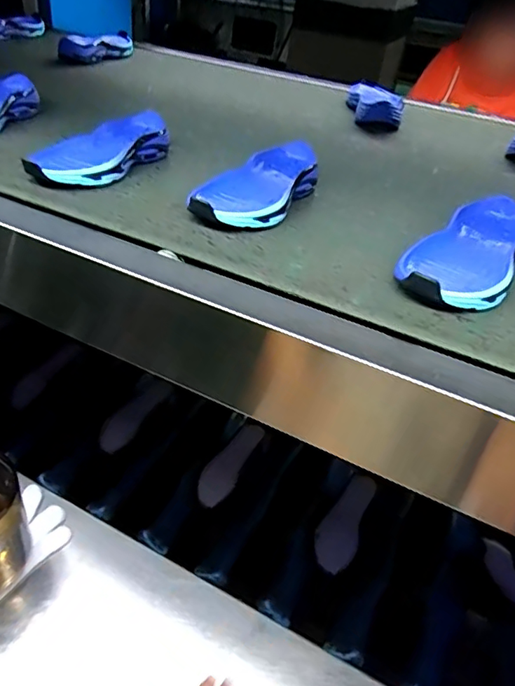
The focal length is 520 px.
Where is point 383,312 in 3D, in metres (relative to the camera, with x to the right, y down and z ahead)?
(0.097, -0.023, 0.419)

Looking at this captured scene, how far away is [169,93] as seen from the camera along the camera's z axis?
2.887 ft

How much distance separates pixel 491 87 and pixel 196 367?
3.815 feet

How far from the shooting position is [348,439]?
0.830 meters

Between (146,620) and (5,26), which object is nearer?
(146,620)

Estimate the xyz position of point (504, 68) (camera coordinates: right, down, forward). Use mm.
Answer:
(614, -686, 1409)

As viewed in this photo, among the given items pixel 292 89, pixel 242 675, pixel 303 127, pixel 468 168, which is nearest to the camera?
pixel 242 675

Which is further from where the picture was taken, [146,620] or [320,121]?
[320,121]

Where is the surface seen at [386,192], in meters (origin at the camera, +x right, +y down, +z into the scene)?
(0.147, -0.174, 0.634)

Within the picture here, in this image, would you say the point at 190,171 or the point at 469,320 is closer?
the point at 469,320

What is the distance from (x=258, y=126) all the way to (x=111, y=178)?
12.81 inches

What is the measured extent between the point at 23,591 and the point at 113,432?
0.923ft

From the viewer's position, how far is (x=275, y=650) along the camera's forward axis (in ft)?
1.952

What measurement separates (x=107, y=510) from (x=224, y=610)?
23.4 cm

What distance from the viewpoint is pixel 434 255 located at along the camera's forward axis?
468 millimetres

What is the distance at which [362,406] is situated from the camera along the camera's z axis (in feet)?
2.707

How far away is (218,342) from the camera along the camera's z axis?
800mm

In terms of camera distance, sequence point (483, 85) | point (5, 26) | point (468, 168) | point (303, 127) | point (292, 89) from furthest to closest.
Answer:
point (483, 85)
point (5, 26)
point (292, 89)
point (303, 127)
point (468, 168)

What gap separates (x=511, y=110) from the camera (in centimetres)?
140.5

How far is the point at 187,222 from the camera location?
50.7 centimetres

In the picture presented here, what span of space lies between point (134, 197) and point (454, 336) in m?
0.337

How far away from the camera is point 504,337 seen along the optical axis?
411 mm

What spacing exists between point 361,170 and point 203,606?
574 millimetres
